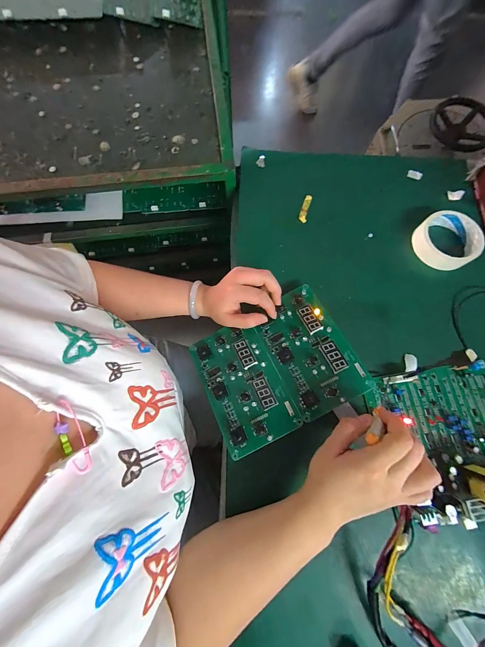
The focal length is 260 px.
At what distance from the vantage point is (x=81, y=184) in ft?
1.345

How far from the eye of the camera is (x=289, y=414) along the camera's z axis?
1.082 ft

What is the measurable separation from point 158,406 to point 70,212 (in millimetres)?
448

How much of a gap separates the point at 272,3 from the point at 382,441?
2915 millimetres

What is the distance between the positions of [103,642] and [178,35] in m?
0.870

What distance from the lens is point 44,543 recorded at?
0.553ft

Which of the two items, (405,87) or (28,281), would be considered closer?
(28,281)

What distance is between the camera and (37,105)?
453 millimetres

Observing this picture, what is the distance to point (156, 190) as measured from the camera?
0.537 metres

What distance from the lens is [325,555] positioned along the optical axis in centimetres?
33.4

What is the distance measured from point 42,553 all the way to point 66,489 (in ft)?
0.110

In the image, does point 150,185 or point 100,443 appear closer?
point 100,443

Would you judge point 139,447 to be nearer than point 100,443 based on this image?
No

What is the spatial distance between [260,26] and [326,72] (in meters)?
1.079

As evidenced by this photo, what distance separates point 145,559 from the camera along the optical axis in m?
0.218

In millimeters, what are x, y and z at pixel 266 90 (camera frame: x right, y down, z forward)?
(144, -1393, 1463)

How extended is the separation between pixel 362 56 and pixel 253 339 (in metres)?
1.665

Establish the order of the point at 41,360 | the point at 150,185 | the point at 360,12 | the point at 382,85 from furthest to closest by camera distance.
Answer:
1. the point at 382,85
2. the point at 360,12
3. the point at 150,185
4. the point at 41,360

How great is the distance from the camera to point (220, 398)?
355 mm

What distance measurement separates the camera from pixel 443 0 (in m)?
0.846

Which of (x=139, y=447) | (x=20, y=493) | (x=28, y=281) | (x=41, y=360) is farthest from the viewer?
(x=139, y=447)

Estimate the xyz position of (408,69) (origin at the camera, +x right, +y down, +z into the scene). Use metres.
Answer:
(0.704, -1.077, 1.026)

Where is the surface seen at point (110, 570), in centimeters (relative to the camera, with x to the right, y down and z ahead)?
(-9.4, 17.5, 19.0)
